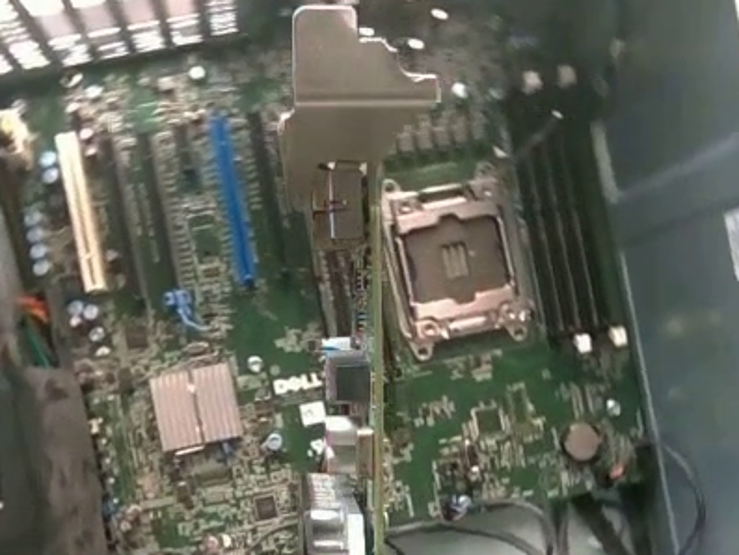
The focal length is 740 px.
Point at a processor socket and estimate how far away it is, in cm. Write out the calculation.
Pixel: (453, 241)
Opposite edges: (441, 188), (470, 334)
Size in pixels = √((470 − 441)² + (334 − 188)²) = 149 px
Physical size ≈ 8.3 cm
Distance = focal length × physical size ÷ size in pixels = 740 × 8.3 ÷ 149 = 41.2 cm
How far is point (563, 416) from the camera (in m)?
0.41
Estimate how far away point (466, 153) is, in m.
0.41
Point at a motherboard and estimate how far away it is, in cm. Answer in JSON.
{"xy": [198, 306], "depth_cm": 40.4}
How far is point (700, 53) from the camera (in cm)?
30.9
